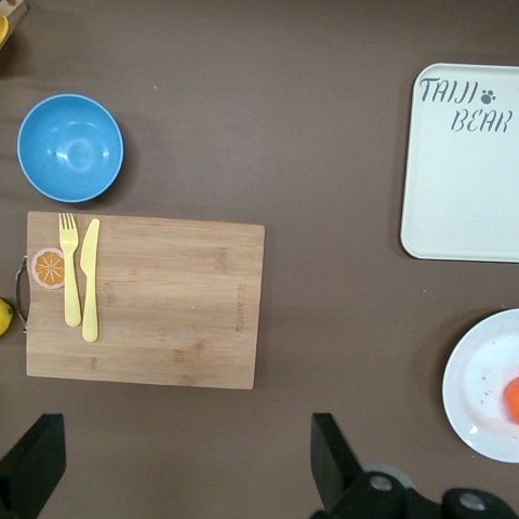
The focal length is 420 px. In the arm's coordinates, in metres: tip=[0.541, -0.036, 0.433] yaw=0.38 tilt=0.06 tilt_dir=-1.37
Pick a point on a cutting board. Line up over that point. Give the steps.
Cutting board: at (180, 281)
Where the gripper would land: (211, 264)
Error right in the image ~ -0.044 m
Error up in the image ~ -0.023 m
Image right, in the arm's axes = (cos(yaw), sin(yaw)) = (cos(0.38), sin(0.38)) = (0.929, 0.371)
Image up, in the arm's axes = (-sin(yaw), cos(yaw)) = (-0.371, 0.929)
Move = error right * image right + error up * image up = -0.044 * (0.929, 0.371) + (-0.023) * (-0.371, 0.929) = (-0.032, -0.038) m
Target = tip + move = (0.541, -0.036) + (-0.032, -0.038) = (0.509, -0.074) m
Distance to move = sqrt((-0.032)**2 + (-0.038)**2) = 0.050 m
Lined up before the move (within 0.02 m)? 0.050 >= 0.02, so no
